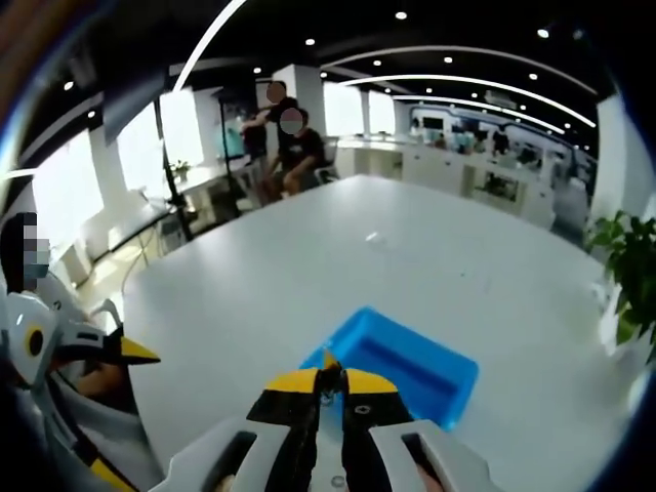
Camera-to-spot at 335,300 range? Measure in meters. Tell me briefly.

Close to 0.363 m.

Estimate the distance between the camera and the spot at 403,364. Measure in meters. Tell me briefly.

About 0.248 m from the camera.

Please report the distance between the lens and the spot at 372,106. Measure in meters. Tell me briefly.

4.241 m from the camera.

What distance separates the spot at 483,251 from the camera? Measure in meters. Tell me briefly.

Somewhere near 0.452 m.

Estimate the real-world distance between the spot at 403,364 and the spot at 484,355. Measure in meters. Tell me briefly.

Estimated: 0.132 m.

